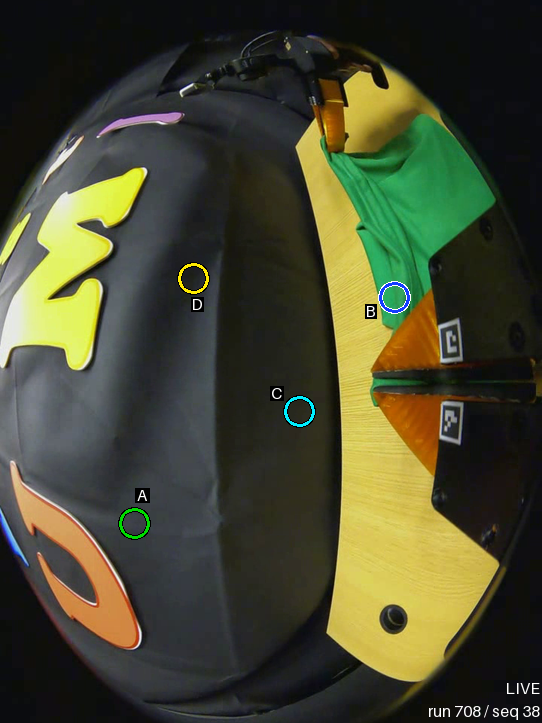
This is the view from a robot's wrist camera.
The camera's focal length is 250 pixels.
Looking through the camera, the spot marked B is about 8.1 inches away.
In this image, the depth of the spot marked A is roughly 6.4 inches.
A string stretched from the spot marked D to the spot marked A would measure 10.7 inches.
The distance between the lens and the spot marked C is 10.5 inches.
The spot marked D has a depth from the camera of 9.6 inches.
